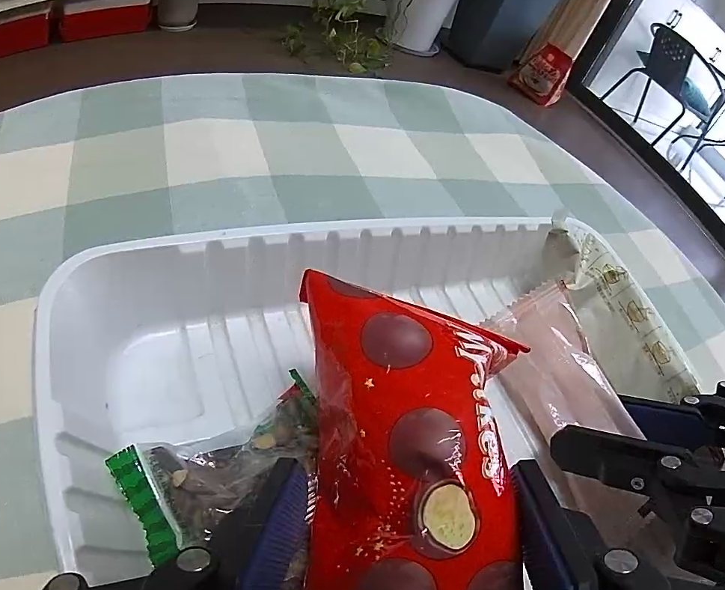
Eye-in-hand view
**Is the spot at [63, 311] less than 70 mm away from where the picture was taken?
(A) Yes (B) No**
B

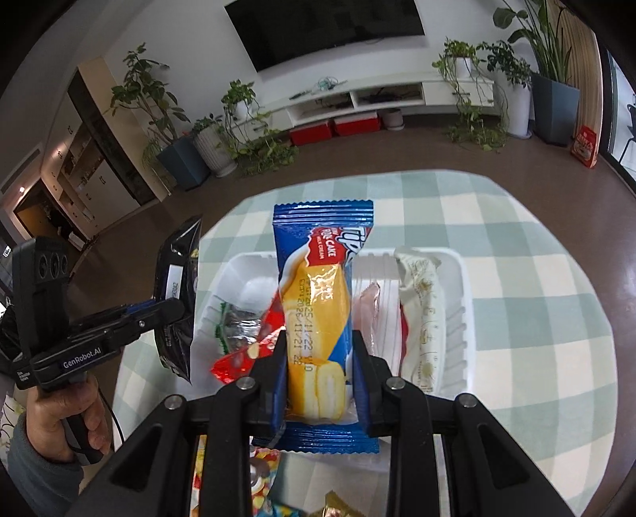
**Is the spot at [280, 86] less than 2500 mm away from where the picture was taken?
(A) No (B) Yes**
B

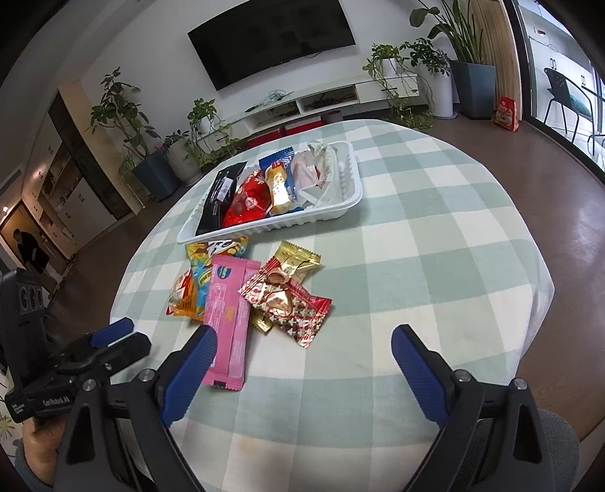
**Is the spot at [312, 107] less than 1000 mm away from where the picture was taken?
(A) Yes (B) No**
B

